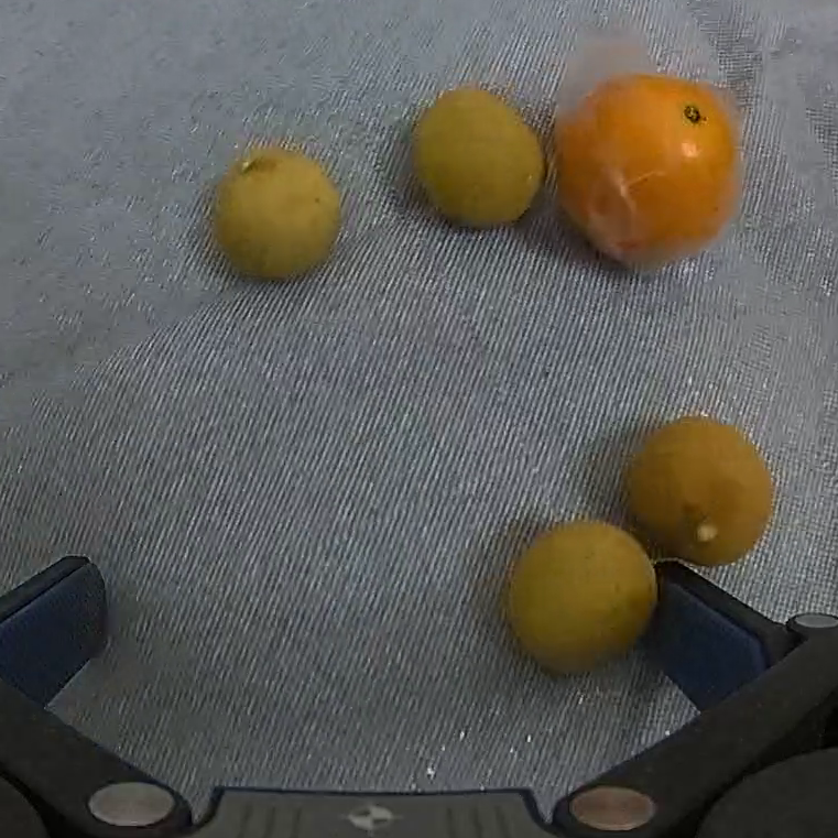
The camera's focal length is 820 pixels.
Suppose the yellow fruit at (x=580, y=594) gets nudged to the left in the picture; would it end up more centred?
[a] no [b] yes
[b]
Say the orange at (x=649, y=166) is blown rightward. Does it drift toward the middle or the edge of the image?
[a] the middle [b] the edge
[b]
